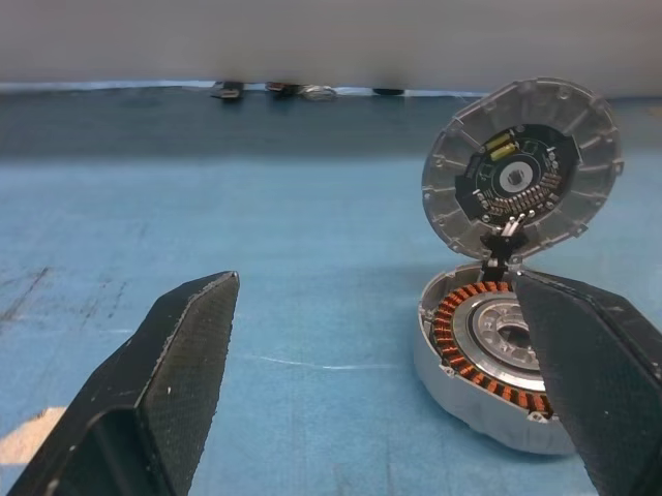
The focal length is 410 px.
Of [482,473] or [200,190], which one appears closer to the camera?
[482,473]

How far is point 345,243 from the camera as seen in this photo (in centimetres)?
28.7

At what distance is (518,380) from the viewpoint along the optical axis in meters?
0.166

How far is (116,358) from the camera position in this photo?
67 mm

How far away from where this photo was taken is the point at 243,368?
0.650 feet

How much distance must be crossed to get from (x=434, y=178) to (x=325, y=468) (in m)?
0.141

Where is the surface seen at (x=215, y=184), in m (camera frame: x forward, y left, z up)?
(0.363, 0.105, 0.061)

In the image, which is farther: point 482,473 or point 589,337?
point 482,473

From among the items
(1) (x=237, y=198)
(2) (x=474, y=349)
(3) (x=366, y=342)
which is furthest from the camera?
(1) (x=237, y=198)

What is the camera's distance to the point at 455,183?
206mm

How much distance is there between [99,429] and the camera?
58 millimetres

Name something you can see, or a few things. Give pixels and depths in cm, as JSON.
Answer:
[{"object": "housing", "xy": [497, 358], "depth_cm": 17.4}, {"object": "raised lid", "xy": [523, 164], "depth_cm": 20.0}]

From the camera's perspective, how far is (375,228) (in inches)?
11.92

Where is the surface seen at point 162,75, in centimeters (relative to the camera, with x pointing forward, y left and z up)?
(57.6, 24.5, 25.4)

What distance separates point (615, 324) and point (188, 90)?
0.635 metres

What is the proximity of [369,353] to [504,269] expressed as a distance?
0.278 ft

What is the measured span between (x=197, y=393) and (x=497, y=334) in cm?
14.6

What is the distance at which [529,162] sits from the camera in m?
0.200
